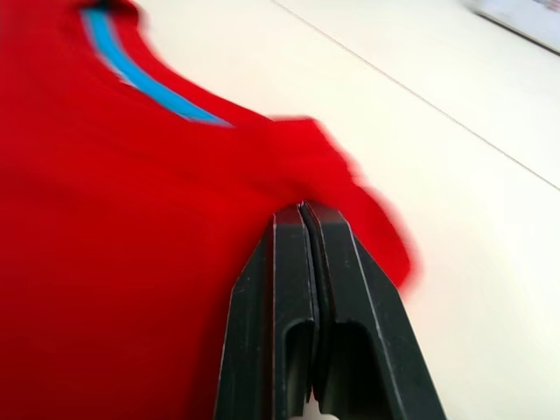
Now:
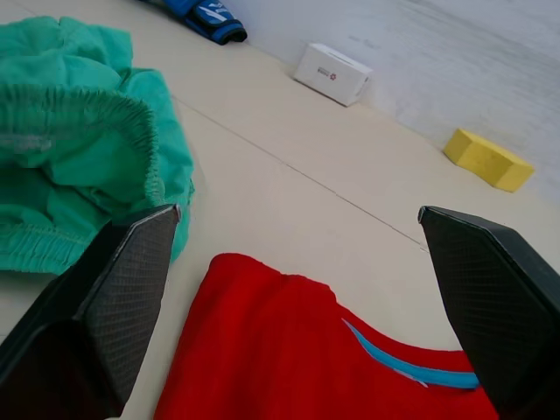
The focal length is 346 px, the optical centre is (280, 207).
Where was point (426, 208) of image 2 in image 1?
on the gripper
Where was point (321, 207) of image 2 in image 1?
out of view
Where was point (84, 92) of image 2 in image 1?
out of view
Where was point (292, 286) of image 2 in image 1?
out of view
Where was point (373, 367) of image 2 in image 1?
out of view
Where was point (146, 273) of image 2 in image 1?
on the gripper
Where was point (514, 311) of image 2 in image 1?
on the gripper
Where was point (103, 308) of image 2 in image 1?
on the gripper
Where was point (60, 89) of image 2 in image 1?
out of view
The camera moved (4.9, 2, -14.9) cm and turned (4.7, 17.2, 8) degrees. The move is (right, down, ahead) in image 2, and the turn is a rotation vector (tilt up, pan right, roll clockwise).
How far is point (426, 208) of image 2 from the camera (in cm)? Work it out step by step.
Match in image 1: it moves with the camera, so can't triangulate
Depth by eye ≈ 10.0 cm
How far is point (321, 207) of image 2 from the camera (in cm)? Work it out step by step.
Match in image 1: out of view, so can't triangulate
Depth by eye ≈ 32.9 cm
